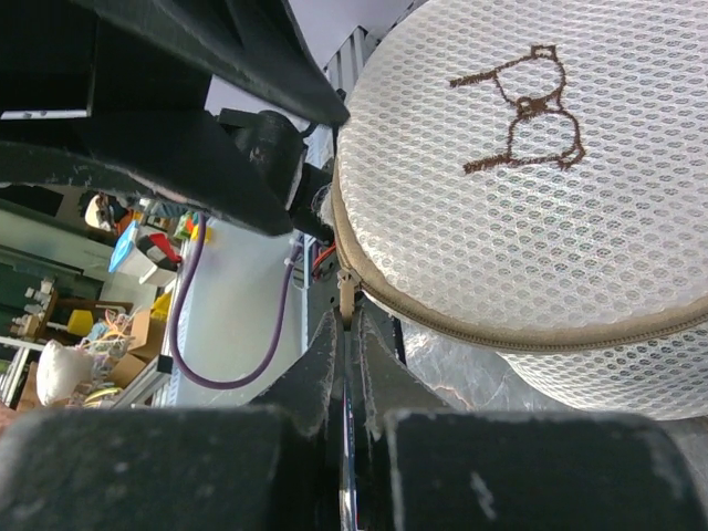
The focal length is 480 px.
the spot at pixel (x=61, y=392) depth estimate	260.4 centimeters
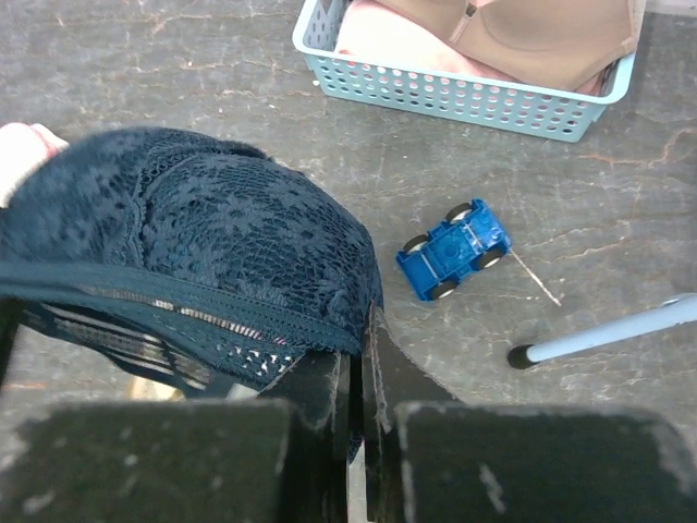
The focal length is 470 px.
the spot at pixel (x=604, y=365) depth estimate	39.8 centimeters
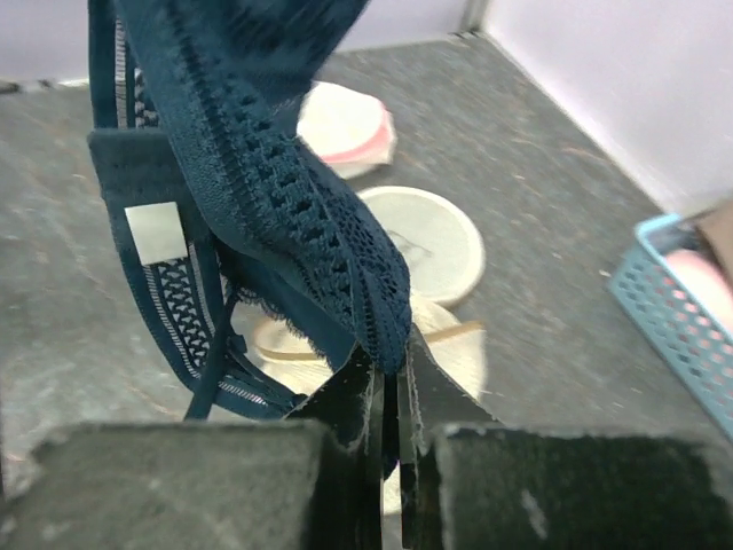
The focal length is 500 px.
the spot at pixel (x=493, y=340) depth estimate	45.6 centimeters
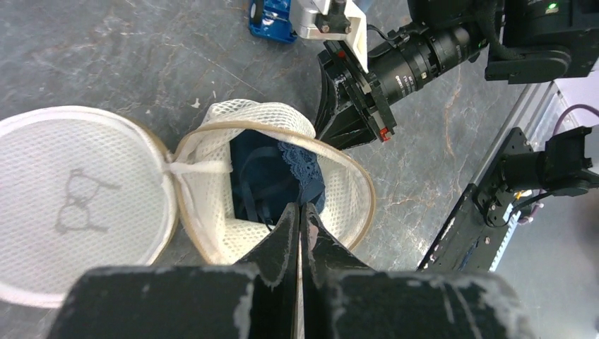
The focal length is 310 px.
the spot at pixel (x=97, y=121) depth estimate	26.7 centimeters
